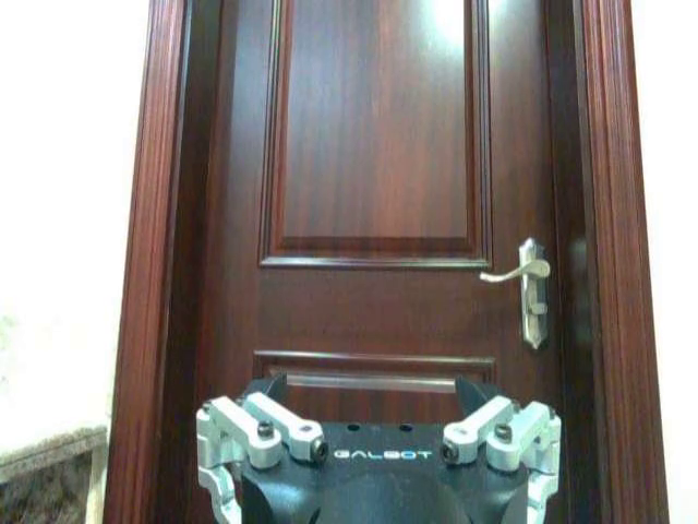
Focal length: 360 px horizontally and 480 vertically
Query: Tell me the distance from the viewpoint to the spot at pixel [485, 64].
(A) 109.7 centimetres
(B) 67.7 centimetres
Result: B
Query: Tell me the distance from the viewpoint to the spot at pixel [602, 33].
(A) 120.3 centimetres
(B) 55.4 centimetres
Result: B
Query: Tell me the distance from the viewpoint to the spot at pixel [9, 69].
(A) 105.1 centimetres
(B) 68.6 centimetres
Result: B
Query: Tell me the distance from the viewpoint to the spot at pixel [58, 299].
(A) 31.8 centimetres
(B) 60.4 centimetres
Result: B
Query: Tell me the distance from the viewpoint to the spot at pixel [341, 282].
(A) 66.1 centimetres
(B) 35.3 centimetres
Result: A
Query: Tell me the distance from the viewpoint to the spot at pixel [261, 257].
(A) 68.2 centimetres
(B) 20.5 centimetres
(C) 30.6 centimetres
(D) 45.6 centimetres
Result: A
